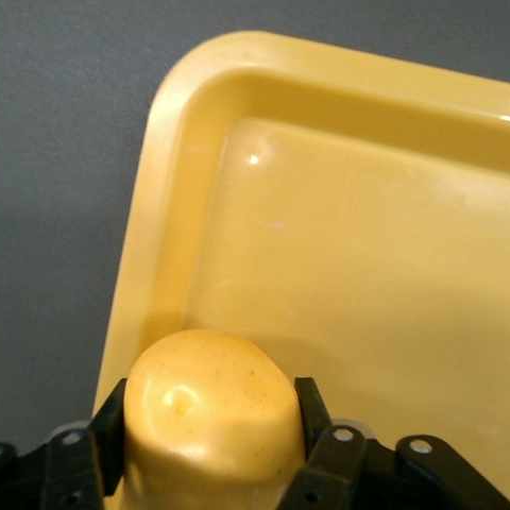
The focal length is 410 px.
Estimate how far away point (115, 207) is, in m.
0.189
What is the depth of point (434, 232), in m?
0.173
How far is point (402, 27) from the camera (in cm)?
16.8
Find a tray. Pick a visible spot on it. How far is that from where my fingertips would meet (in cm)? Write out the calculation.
Where the fingertips would meet: pixel (218, 415), depth ≈ 16.4 cm
Tray: pixel (362, 213), depth ≈ 17.5 cm
Ahead = object depth − fingertip depth = 17.5 − 16.4 = 1.1 cm
Right of the fingertips ≈ 6.1 cm
Down from the fingertips ≈ -8.2 cm
Straight-line distance = √(ahead² + right² + down²) = √(1.1² + 6.1² + (-8.2)²) = 10.3 cm
